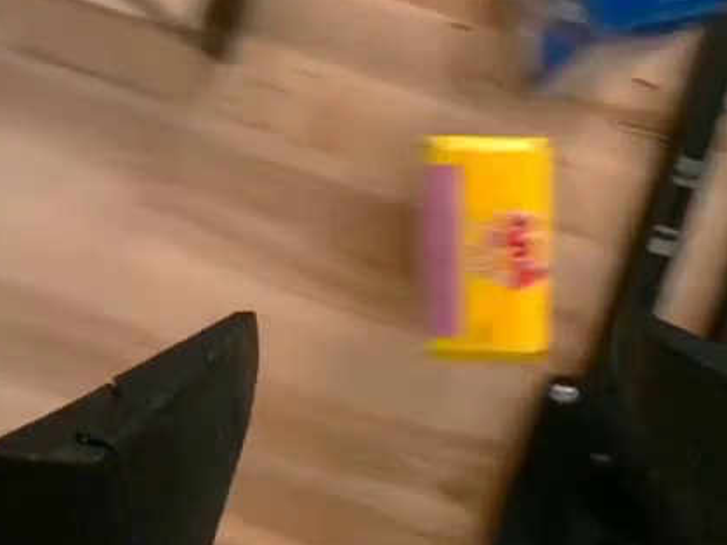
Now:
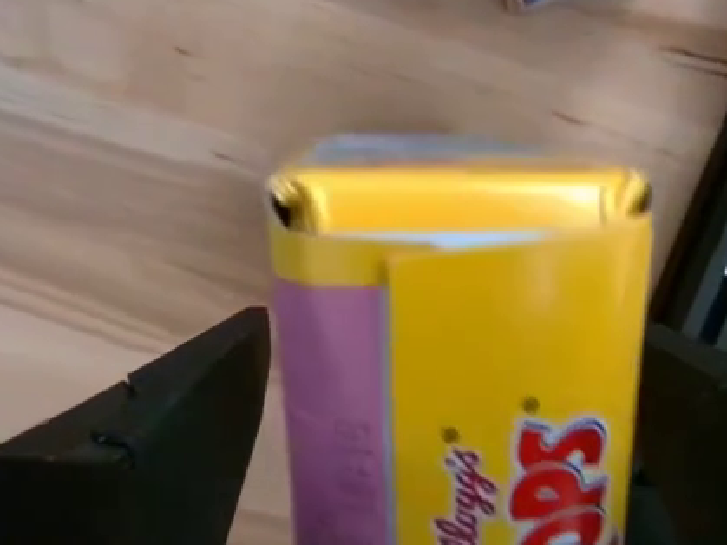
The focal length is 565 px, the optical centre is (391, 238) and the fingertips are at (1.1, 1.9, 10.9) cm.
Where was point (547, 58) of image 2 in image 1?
[546, 127]
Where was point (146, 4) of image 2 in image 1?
[324, 96]
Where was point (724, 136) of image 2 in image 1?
[655, 173]
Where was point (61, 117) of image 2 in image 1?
[271, 155]
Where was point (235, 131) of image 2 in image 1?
[364, 163]
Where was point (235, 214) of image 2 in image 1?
[361, 212]
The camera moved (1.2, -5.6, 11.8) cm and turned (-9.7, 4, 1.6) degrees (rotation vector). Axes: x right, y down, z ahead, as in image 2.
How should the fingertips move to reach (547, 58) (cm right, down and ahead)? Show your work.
Match in image 1: (546, 127)
Lens distortion: small
Corrected for the turn = (546, 127) rotated by (9.7, -4, -1.6) degrees = (506, 22)
Shift in x = 506 - 547 = -41 px
Pixels from centre = 506 - 391 = 115 px
Depth = (focal length * move right - pixels from centre * move ahead) / shift = (565 * 1.2 - 115 * 11.8) / (-41) = (678 - 1357) / (-41) = -679 / (-41) = 16.6 cm
Right of the camera = (x - centre x) * depth / focal length = (547 - 391) * 16.6 / 565 = 4.6 cm
Down from the camera = (y - centre y) * depth / focal length = (58 - 238) * 16.6 / 565 = -5.3 cm
Offset = (right, down, depth) - fingertips = (4.6, -5.3, 16.6) - (1.1, 1.9, 10.9) = (3.5, -7.2, 5.7) cm
Between the fingers? no
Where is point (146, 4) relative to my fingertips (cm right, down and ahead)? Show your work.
Match in image 1: (324, 96)
Lens distortion: small
Corrected for the turn = (324, 96) rotated by (9.7, -4, -1.6) degrees = (273, -11)
Shift in x = 273 - 146 = 127 px
Pixels from centre = 273 - 391 = -118 px
Depth = (focal length * move right - pixels from centre * move ahead) / shift = (565 * 1.2 - (-118) * 11.8) / 127 = (678 - (-1392.4)) / 127 = 2070.4 / 127 = 16.3 cm
Right of the camera = (x - centre x) * depth / focal length = (146 - 391) * 16.3 / 565 = -7.1 cm
Down from the camera = (y - centre y) * depth / focal length = (4 - 238) * 16.3 / 565 = -6.8 cm
Offset = (right, down, depth) - fingertips = (-7.1, -6.8, 16.3) - (1.1, 1.9, 10.9) = (-8.2, -8.7, 5.4) cm
Between the fingers? no
